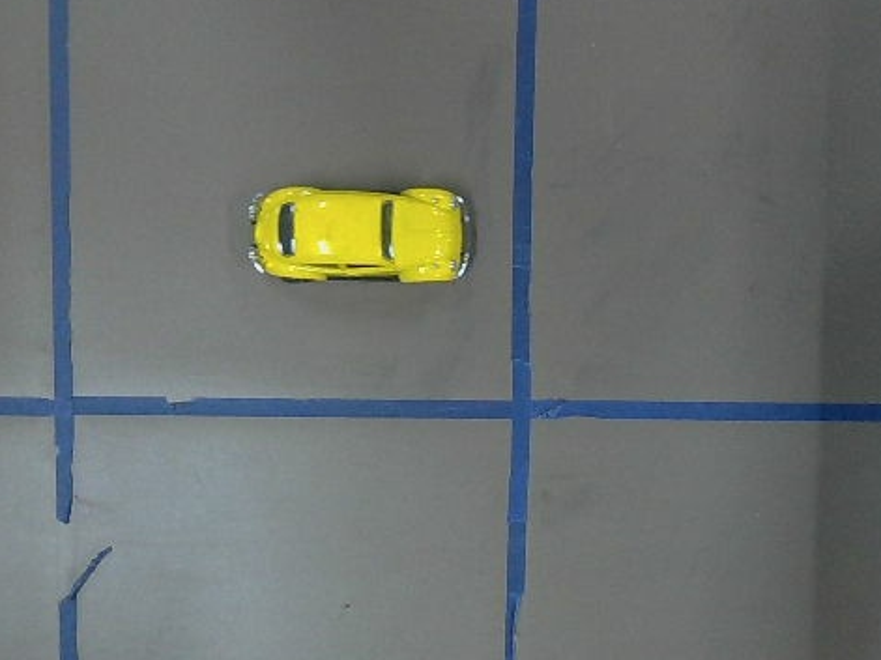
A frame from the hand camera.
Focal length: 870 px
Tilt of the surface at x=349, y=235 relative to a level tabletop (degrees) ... 5
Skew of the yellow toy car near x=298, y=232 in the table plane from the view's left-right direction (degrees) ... 0
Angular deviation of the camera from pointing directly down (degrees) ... 0
